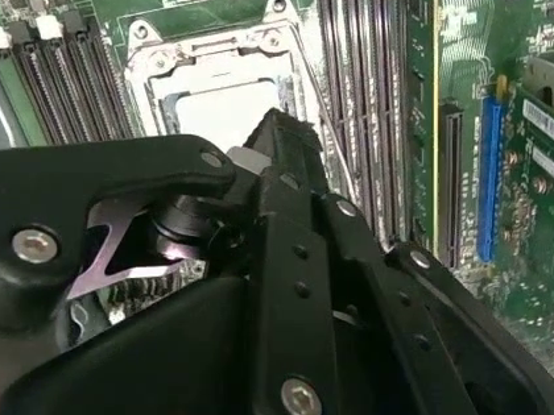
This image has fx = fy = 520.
(1) Judging by depth only, is the surface at (143,3) nearer to the viewer than the surface at (533,341)? Yes or no?
Solution: Yes.
(2) Judging by depth only, is the surface at (57,49) nearer to the viewer than the surface at (399,393)? Yes or no?
Solution: No.
(3) Judging by depth only, is the surface at (520,349) nearer to the viewer than the surface at (227,141)? Yes or no?
Solution: Yes.
(4) Distance of the surface at (520,349) relative to the surface at (57,49)? (Unit: cm)
Solution: 18.8 cm.
(5) Range to the surface at (488,178)? (Unit: cm)
Solution: 25.4 cm.
